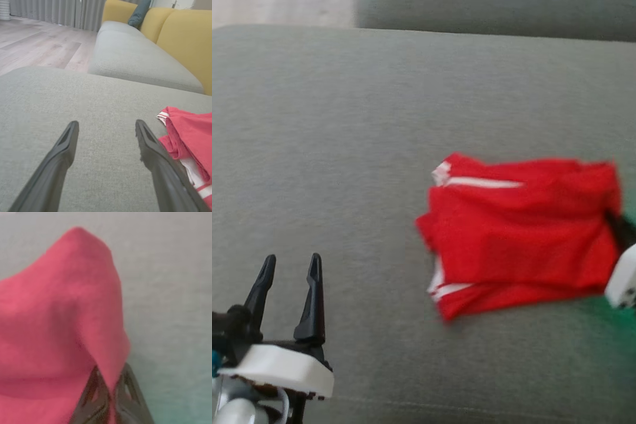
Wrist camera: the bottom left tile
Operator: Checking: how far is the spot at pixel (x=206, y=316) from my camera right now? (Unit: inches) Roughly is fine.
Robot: 6 in
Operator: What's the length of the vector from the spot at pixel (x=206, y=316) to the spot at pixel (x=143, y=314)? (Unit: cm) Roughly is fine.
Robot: 4 cm
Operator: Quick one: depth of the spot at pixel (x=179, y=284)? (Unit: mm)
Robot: 162 mm
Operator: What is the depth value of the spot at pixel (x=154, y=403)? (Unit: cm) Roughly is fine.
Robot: 12 cm
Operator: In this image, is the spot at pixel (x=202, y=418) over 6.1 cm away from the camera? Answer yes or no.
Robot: Yes
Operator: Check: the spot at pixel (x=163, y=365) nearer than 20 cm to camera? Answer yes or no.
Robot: Yes
